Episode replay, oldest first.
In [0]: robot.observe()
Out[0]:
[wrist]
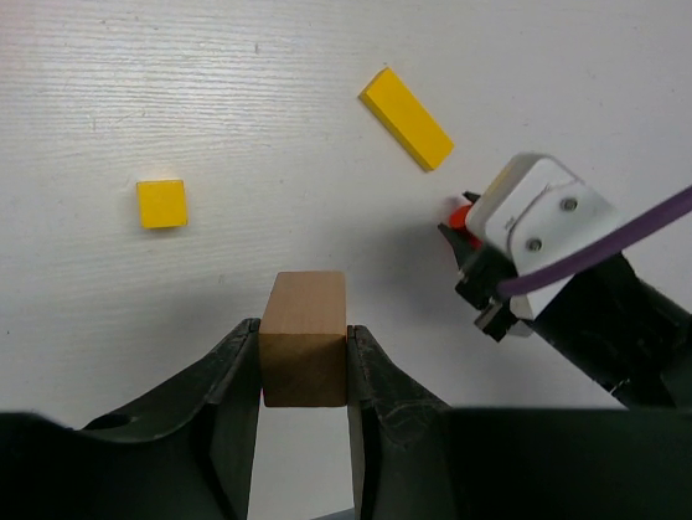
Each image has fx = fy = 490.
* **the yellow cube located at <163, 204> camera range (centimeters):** 26.0
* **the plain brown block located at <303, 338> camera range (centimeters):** 12.9
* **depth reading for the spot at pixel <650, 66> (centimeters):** 43.2
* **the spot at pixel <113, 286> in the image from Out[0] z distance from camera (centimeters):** 30.2
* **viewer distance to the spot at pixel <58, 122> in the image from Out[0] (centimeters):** 27.9
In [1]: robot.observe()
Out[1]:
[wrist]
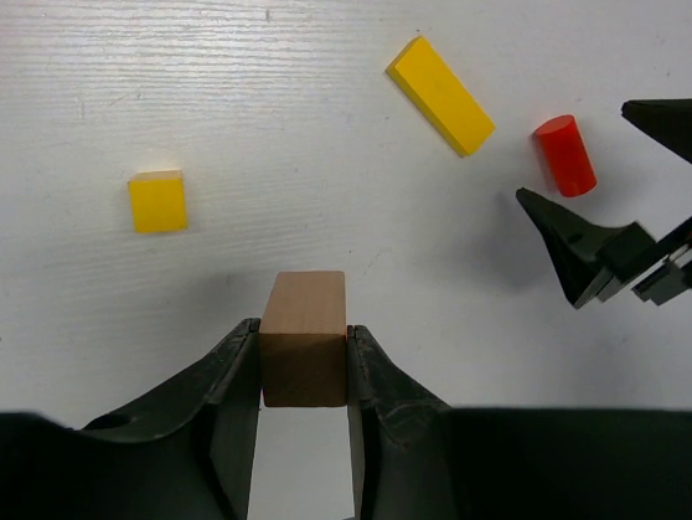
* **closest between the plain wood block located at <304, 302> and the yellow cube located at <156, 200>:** plain wood block
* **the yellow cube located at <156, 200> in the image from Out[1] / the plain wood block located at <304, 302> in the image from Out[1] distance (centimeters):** 11.4
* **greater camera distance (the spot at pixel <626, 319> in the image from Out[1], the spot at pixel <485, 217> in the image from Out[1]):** spot at pixel <626, 319> in the image from Out[1]
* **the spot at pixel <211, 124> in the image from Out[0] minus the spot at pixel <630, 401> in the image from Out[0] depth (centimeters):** 6.5
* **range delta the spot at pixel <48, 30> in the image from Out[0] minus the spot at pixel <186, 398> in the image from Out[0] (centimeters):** 19.1
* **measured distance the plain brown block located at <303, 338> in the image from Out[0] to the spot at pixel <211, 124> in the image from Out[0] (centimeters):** 22.3
